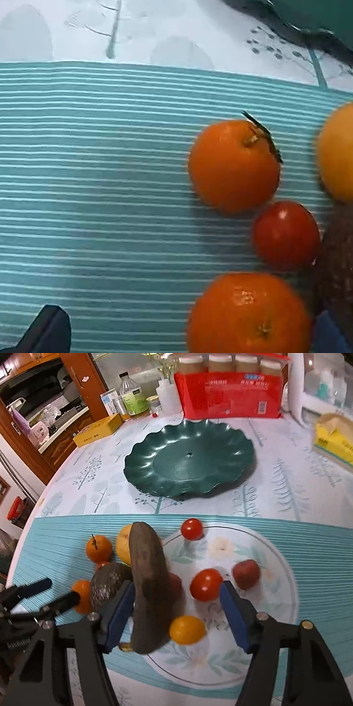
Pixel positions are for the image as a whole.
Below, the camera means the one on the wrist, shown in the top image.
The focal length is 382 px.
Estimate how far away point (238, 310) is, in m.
0.123
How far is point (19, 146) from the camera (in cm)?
16.9
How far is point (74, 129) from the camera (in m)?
0.177
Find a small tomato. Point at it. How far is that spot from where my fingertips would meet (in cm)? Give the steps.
Where the fingertips would meet: pixel (187, 311), depth ≈ 13.1 cm
Small tomato: pixel (285, 234), depth ≈ 14.9 cm
Ahead = object depth − fingertip depth = 14.9 − 13.1 = 1.8 cm
Right of the fingertips ≈ 3.9 cm
Down from the fingertips ≈ -2.6 cm
Straight-line distance = √(ahead² + right² + down²) = √(1.8² + 3.9² + (-2.6)²) = 5.0 cm
